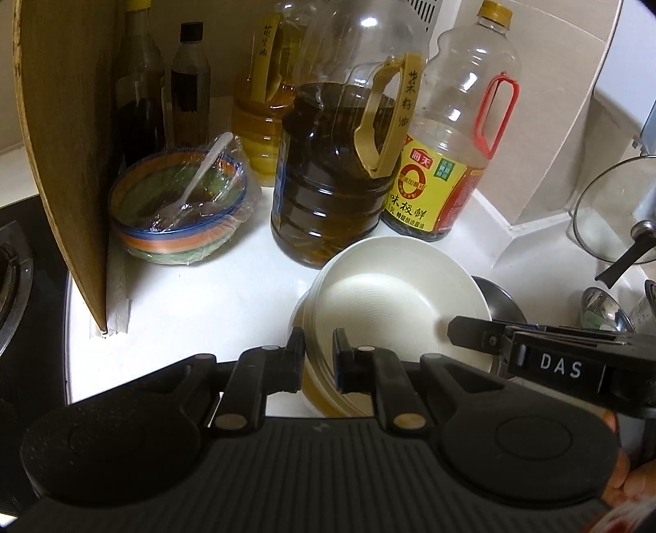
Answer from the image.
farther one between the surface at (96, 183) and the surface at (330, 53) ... the surface at (96, 183)
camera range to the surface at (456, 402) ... 6.3 cm
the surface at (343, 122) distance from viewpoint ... 20.5 cm
